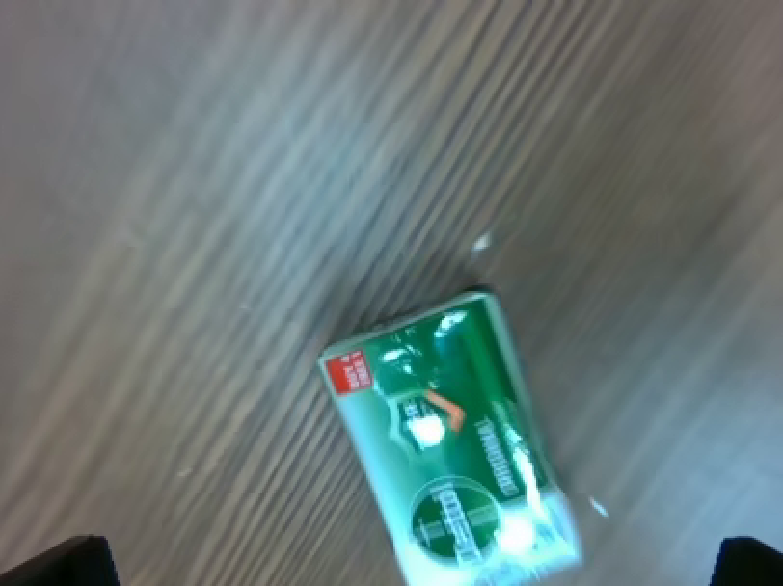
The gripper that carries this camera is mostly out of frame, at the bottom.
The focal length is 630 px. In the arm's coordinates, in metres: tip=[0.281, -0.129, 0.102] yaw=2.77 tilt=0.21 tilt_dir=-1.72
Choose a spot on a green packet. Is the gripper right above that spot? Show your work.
Green packet: at (423, 378)
Spot straight below the gripper: (419, 395)
Error right in the image: about 0.000 m
Error up in the image: about 0.004 m
Image right, in the arm's axes = (cos(yaw), sin(yaw)) = (cos(2.77), sin(2.77)) = (-0.932, 0.363)
Image up, in the arm's axes = (-sin(yaw), cos(yaw)) = (-0.363, -0.932)
Move = error right * image right + error up * image up = 0.000 * (-0.932, 0.363) + 0.004 * (-0.363, -0.932) = (-0.001, -0.004) m
New position = tip + move = (0.281, -0.129) + (-0.001, -0.004) = (0.280, -0.133) m
Distance to move = sqrt((-0.001)^2 + (-0.004)^2) = 0.004 m
Lined up (within 0.02 m)? 0.004 < 0.02, so yes
